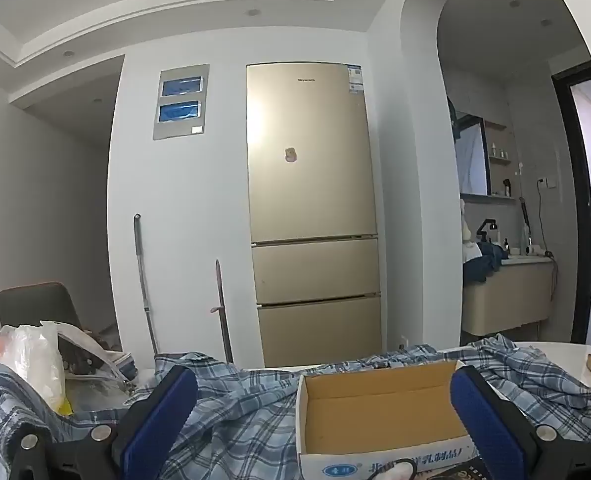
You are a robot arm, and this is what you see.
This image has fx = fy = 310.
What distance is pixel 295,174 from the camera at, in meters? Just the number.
1.226
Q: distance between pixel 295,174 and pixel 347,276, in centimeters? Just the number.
47.5
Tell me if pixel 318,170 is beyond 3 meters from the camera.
No.
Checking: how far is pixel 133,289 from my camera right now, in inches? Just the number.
64.5
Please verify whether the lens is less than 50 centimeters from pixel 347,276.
No.
